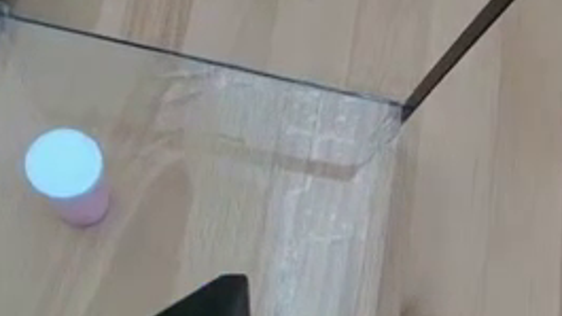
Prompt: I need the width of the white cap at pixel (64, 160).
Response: roughly 2.6cm

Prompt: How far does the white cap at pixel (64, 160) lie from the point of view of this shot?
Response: roughly 24.8cm

